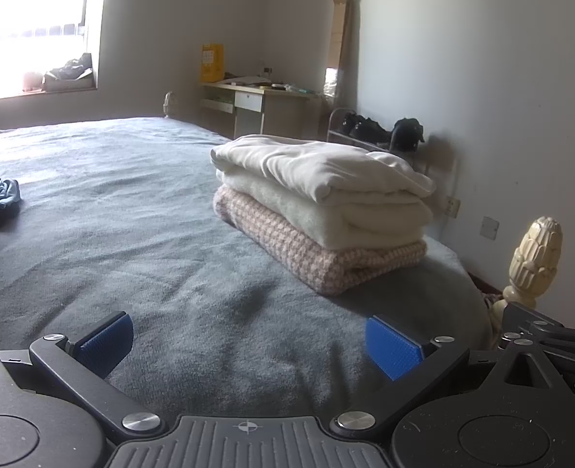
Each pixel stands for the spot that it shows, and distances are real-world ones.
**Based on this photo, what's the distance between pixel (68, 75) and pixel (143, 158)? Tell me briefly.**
They're about 1.74 m apart.

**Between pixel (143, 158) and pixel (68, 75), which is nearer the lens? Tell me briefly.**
It's pixel (143, 158).

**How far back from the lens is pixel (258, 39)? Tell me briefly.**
Estimated at 2.39 m.

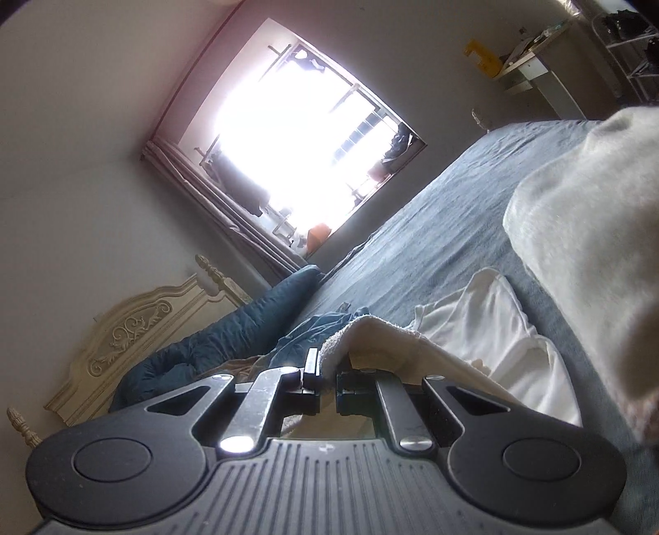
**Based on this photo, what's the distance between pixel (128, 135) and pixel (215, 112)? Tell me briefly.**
They're about 0.86 m apart.

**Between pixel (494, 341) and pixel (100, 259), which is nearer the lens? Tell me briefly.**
It's pixel (494, 341).

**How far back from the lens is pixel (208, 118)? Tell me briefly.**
Estimated at 2.49 m.

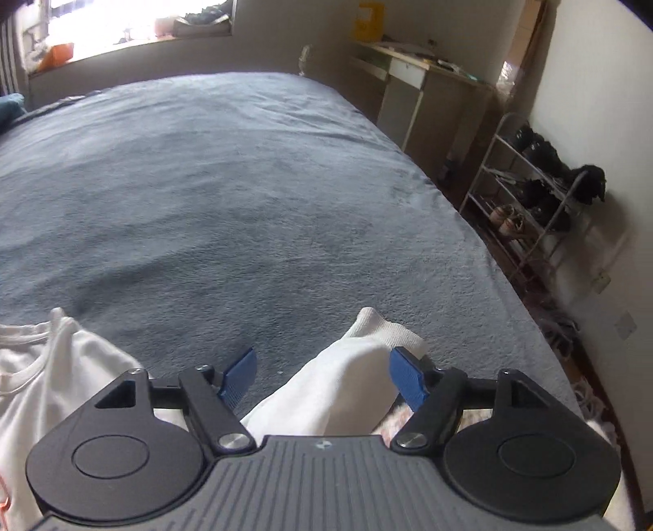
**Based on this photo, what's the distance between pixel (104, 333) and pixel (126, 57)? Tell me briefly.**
They're about 1.80 m apart.

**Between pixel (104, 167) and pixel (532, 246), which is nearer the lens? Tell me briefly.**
It's pixel (104, 167).

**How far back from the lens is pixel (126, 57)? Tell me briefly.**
Estimated at 1.09 m.

